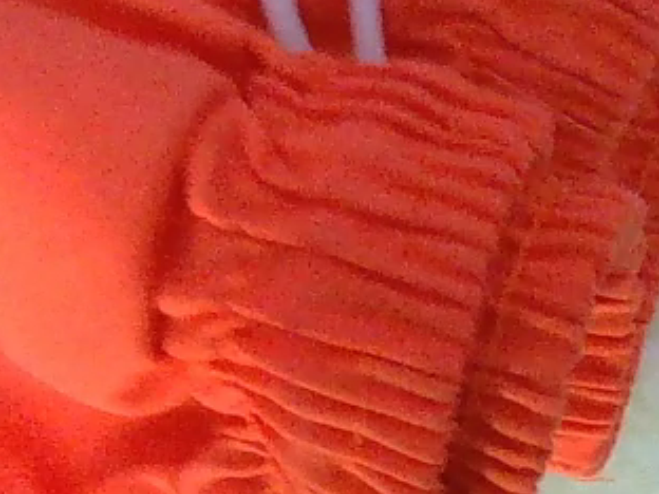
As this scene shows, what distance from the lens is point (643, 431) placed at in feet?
0.55

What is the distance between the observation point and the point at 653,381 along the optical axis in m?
0.17

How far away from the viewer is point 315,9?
146 millimetres

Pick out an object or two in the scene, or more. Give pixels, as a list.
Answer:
- gathered elastic waistband (398, 467)

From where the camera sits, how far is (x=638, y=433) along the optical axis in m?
0.17
